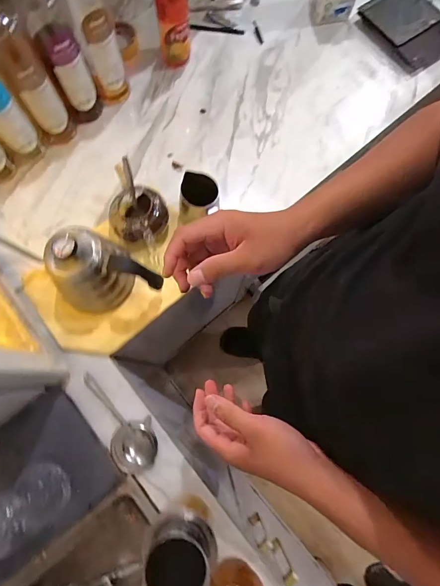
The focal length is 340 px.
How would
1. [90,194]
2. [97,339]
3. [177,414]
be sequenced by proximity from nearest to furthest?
[97,339] → [90,194] → [177,414]

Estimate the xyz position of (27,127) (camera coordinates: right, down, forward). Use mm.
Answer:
(-344, -295, 576)

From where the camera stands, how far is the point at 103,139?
2.077 ft

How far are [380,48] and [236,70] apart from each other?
28.9 cm

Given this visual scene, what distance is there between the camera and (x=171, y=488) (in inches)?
20.71

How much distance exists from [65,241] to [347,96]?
0.618 metres

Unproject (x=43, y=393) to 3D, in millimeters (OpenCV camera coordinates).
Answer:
(-280, 159, 515)

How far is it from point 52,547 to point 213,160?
0.709 meters

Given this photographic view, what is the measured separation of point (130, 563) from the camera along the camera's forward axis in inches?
25.53

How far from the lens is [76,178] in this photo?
63.1 cm

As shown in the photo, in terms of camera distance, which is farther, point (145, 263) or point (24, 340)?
point (145, 263)

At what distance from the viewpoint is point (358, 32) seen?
0.739 m

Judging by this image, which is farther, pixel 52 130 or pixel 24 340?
pixel 52 130

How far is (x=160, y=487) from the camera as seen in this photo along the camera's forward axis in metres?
0.524

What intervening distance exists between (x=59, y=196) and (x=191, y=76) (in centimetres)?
36.5

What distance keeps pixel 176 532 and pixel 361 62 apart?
91.1 cm

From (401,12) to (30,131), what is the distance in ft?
2.523

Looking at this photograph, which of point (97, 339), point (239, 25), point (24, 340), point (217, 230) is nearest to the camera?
point (217, 230)

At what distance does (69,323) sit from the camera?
56.9cm

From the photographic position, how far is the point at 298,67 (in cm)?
72.9

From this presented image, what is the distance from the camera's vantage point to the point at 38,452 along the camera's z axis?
20.09 inches

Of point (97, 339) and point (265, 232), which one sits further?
point (97, 339)

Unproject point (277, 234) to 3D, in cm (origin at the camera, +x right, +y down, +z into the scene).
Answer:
(5.4, -5.6, 32.9)
